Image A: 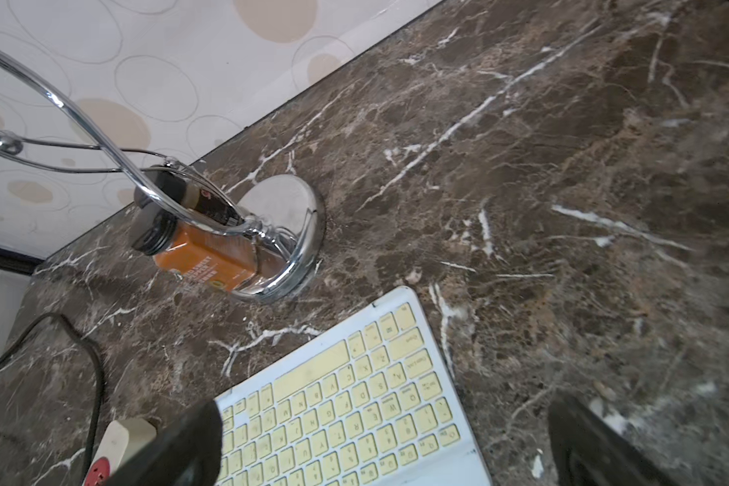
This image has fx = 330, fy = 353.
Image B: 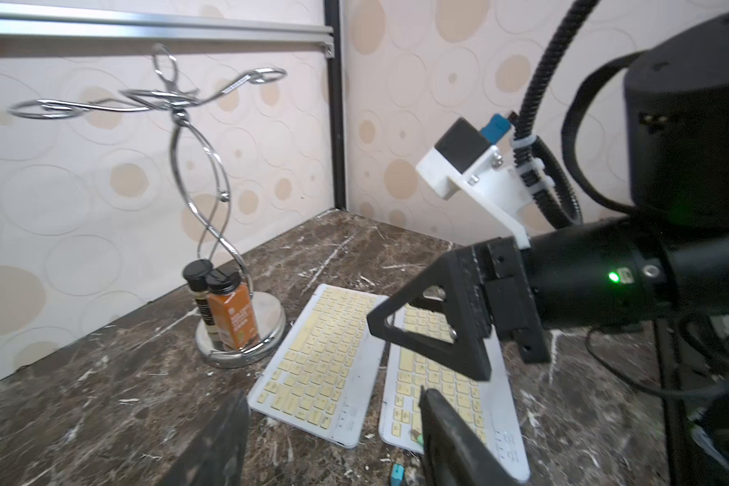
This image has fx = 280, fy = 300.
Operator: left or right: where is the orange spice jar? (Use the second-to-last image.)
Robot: left
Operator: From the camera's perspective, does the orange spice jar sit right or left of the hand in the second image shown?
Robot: left
